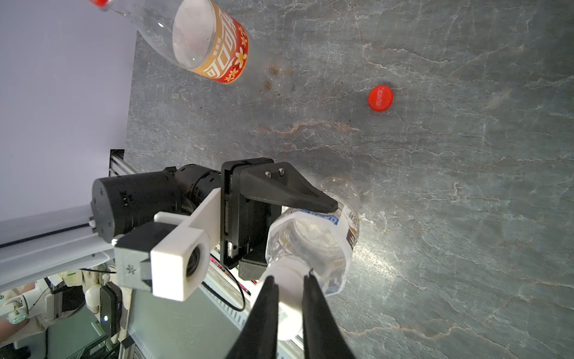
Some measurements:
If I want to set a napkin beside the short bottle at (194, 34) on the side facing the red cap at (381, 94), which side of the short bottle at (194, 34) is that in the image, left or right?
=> right
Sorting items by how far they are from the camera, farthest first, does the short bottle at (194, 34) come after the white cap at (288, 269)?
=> no
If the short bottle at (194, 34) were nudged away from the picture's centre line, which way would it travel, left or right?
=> left
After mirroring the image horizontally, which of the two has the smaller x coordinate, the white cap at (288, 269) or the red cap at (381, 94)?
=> the red cap
